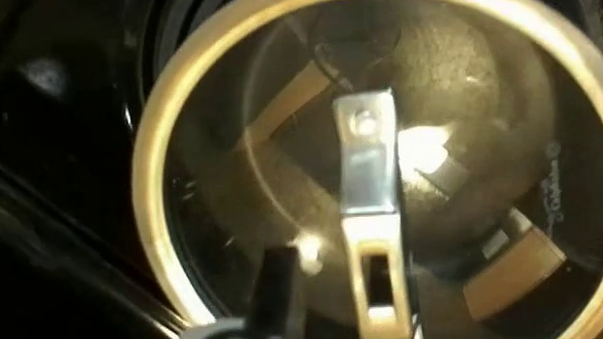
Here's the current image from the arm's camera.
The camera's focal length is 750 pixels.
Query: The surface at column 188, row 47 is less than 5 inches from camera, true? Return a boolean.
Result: False
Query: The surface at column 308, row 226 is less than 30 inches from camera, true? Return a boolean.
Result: True
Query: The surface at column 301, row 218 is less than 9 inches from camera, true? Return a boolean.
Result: False
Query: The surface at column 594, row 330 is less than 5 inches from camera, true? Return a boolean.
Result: False
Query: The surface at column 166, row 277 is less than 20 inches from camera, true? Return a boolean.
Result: True
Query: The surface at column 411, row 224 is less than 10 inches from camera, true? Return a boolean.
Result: False
